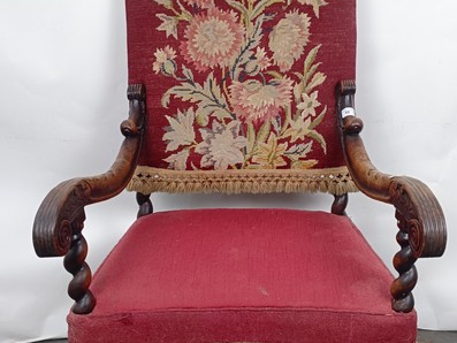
(1) Depth reading at the seat cushion located at <241, 289>?
[A] 2.23m [B] 1.40m
Solution: [B] 1.40m
(2) Depth reading at point <203, 149>?
[A] 2.59m [B] 1.74m
Solution: [B] 1.74m
(3) Depth reading at point <142, 30>?
[A] 0.84m [B] 1.70m
Solution: [B] 1.70m
(4) Depth reading at point <25, 216>?
[A] 2.93m [B] 1.96m
Solution: [B] 1.96m
(5) Depth reading at point <78, 7>?
[A] 1.82m [B] 2.91m
Solution: [A] 1.82m
(6) How much distance lies between the seat cushion located at <241, 289> and point <203, 149>, point to point?
[A] 0.45m [B] 0.24m
Solution: [A] 0.45m
(7) Based on this photo, what's the distance between point <25, 216> and point <78, 7>?
[A] 0.54m [B] 0.30m
Solution: [A] 0.54m
